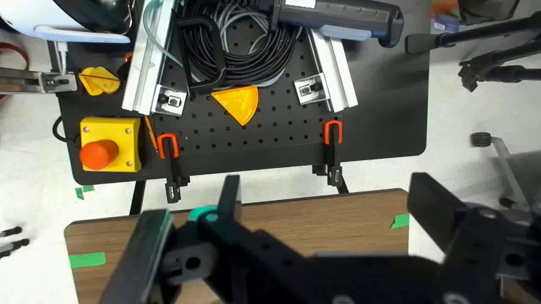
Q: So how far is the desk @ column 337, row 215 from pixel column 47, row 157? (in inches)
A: 47 inches
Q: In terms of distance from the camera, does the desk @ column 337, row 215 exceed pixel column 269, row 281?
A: yes
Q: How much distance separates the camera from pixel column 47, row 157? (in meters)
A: 1.22 meters
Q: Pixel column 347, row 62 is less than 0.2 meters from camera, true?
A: no
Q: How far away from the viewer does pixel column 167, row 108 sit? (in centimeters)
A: 48 centimeters
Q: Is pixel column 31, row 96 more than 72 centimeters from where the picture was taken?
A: yes
